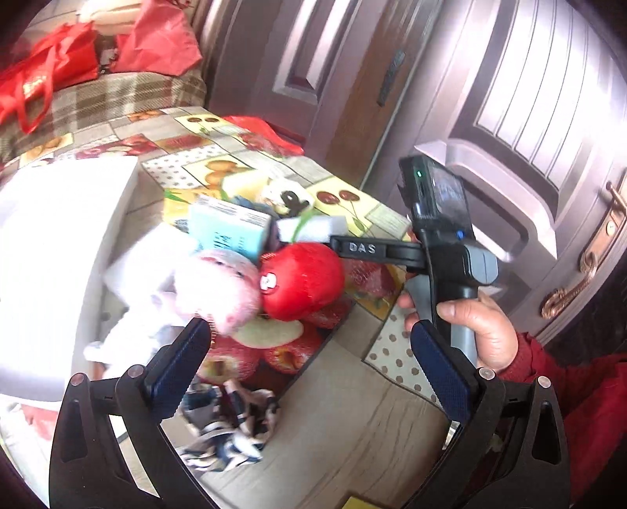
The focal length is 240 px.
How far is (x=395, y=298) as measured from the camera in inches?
10.52

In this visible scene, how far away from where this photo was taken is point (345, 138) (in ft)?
1.705

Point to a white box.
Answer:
(59,251)

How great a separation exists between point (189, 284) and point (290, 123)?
766mm

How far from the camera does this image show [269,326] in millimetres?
193

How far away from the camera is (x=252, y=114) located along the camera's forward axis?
0.814m

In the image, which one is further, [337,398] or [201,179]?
[201,179]

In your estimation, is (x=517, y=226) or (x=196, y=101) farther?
(x=196, y=101)

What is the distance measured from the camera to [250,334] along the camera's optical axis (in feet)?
0.595

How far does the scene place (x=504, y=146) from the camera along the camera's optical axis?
0.412 metres

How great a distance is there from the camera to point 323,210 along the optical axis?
351 mm

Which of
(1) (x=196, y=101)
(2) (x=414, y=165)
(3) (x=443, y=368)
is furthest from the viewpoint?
(1) (x=196, y=101)

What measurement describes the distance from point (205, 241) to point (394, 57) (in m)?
0.524

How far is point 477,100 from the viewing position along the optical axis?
0.401 metres

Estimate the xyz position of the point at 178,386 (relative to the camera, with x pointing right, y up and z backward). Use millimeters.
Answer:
(-50, -49, -72)

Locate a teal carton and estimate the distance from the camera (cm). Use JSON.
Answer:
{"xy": [231, 231], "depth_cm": 20.3}

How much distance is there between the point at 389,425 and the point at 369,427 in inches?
0.75

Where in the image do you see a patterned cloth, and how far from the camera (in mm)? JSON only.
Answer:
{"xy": [235, 423], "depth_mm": 108}

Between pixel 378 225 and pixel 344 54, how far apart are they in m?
0.564

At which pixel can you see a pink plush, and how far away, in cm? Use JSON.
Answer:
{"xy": [220, 290], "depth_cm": 14.4}

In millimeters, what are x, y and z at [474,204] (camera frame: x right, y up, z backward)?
(435, 138, -523)

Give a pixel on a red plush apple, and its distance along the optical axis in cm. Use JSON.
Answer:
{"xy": [302, 280], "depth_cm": 16.1}
